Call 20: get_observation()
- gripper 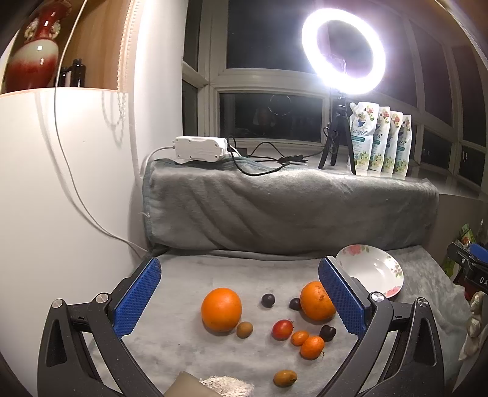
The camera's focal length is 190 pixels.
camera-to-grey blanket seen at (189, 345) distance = 21.7 cm
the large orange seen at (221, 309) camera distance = 24.0 cm
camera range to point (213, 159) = 38.5 cm
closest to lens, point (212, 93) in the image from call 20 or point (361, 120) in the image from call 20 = point (361, 120) in the image from call 20
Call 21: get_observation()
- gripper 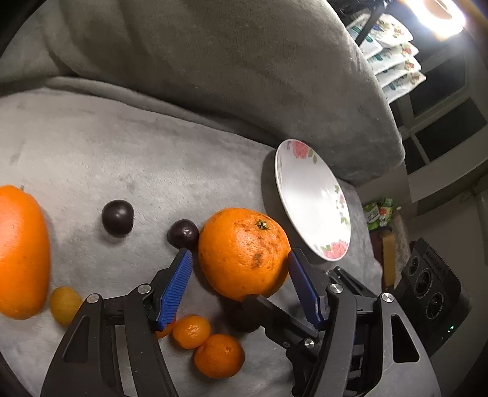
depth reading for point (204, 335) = 10.3 cm
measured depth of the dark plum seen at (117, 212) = 10.1 cm
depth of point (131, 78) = 13.3 cm
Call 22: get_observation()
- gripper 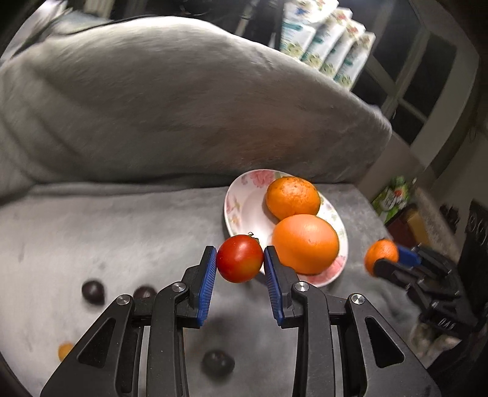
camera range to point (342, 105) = 22.4 cm
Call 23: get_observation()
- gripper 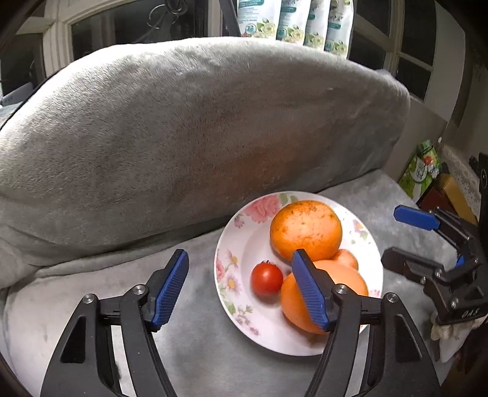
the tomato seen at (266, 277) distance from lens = 15.2 cm
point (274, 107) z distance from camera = 13.3 cm
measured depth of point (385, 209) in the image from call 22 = 60.9 cm
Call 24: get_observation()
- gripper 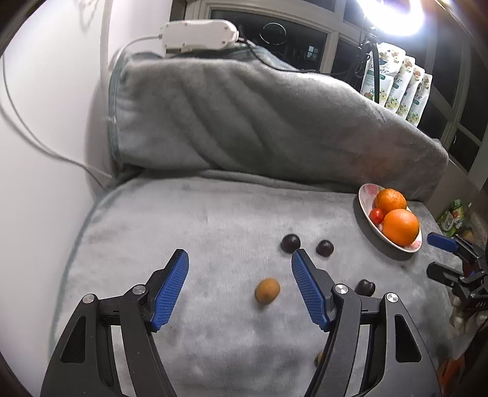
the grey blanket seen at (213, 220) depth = 25.0 cm
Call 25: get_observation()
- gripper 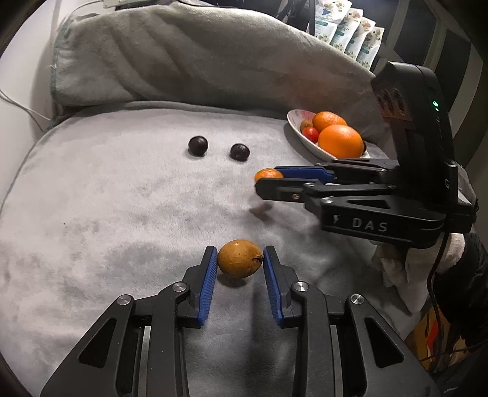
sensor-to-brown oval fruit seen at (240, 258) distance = 10.8 cm
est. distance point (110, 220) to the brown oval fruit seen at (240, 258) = 11.7 cm
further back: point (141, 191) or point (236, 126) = point (236, 126)
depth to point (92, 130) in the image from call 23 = 8.2 cm
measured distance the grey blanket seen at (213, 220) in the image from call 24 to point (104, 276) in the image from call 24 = 16.2 cm
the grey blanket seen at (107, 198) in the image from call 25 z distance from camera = 14.6 cm
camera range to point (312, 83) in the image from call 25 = 28.6 cm
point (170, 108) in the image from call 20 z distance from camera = 50.2 cm
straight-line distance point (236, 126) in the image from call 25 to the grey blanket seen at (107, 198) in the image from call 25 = 21.3 cm
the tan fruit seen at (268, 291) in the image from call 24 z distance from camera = 17.3 cm
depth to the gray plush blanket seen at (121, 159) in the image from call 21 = 12.9 cm
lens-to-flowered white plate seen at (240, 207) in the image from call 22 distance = 22.4 cm
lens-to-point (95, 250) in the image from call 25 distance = 11.2 cm
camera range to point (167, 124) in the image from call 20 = 50.1 cm
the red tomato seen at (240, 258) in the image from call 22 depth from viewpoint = 10.9 cm
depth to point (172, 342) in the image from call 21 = 10.0 cm
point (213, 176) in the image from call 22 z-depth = 24.9 cm
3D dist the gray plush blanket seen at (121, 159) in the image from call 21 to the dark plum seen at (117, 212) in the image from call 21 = 5.4 cm
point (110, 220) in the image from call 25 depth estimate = 13.4 cm
